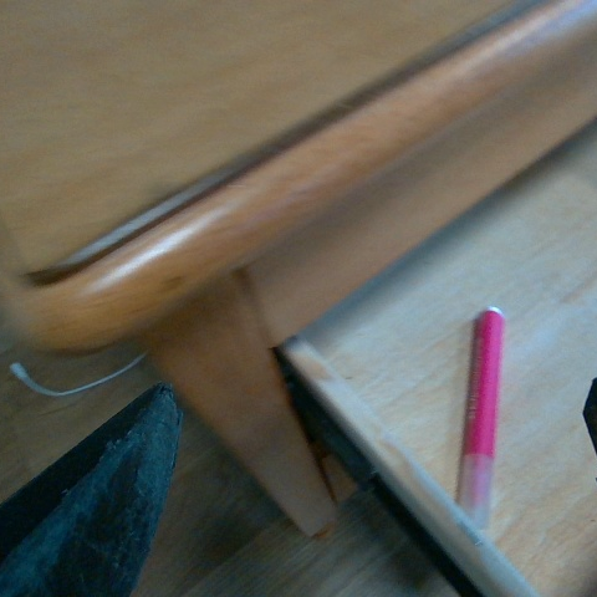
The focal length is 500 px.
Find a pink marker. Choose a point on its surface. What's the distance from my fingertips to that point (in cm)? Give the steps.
Where the fingertips would meet: pixel (375, 395), depth ≈ 10.2 cm
Pink marker: pixel (473, 491), depth ≈ 25.7 cm
Ahead = object depth - fingertip depth = 25.7 - 10.2 = 15.5 cm
Right of the fingertips ≈ 6.6 cm
Down from the fingertips ≈ 7.9 cm
Straight-line distance = sqrt(ahead^2 + right^2 + down^2) = sqrt(15.5^2 + 6.6^2 + 7.9^2) = 18.6 cm
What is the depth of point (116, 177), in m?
0.13
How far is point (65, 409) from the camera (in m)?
0.69
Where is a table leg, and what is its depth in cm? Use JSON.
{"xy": [210, 351], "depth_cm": 16.4}
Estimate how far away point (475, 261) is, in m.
0.35
